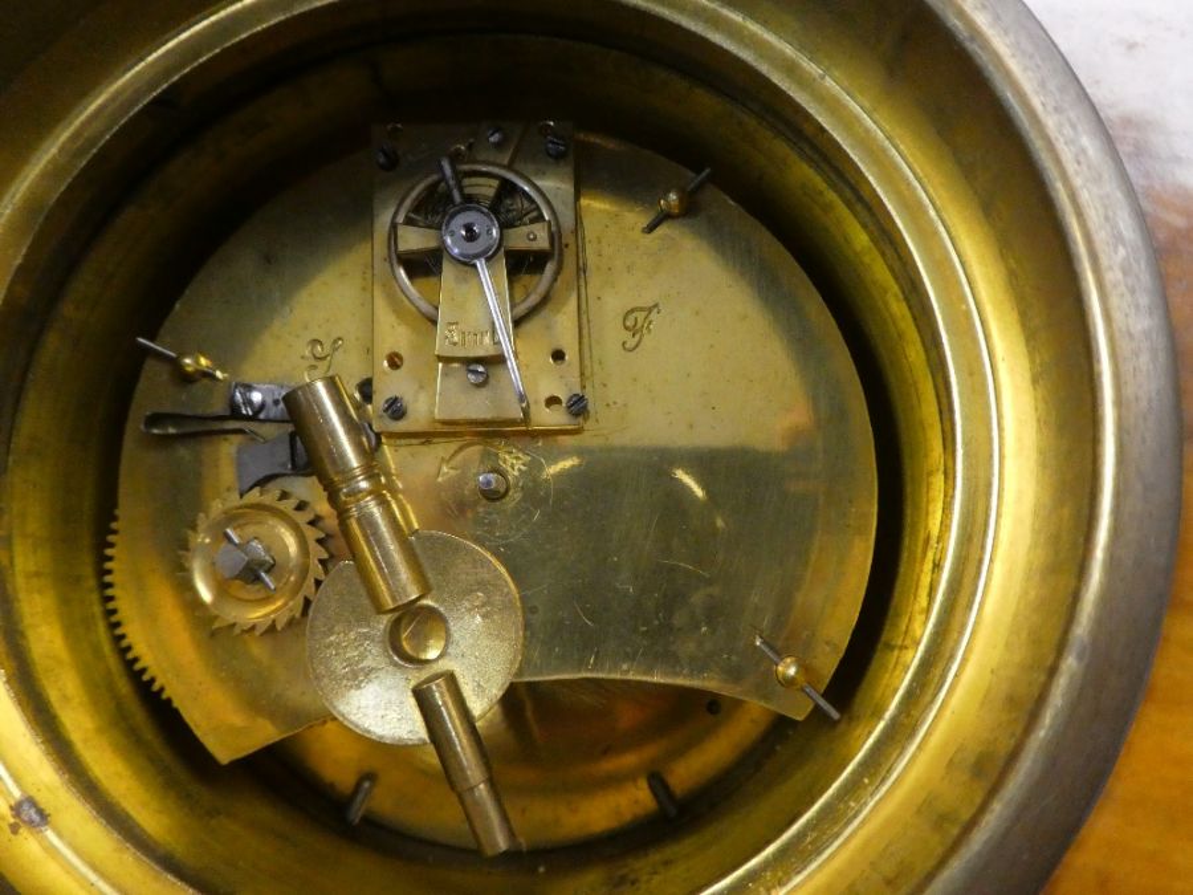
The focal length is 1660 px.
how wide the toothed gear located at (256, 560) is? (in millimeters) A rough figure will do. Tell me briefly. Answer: About 15 millimetres.
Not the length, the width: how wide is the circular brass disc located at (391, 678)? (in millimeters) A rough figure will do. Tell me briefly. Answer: About 21 millimetres, judging by the image.
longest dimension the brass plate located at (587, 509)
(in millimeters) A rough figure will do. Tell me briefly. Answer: Maybe 81 millimetres.
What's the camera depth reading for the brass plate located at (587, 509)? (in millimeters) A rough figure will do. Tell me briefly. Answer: Close to 180 millimetres.
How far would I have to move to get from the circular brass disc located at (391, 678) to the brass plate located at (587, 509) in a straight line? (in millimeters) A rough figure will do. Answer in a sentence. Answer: The distance is about 32 millimetres.
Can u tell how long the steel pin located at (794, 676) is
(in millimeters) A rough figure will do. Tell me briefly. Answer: Looks like 12 millimetres.
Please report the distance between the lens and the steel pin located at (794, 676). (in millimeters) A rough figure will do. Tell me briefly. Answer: Depth: 174 millimetres.
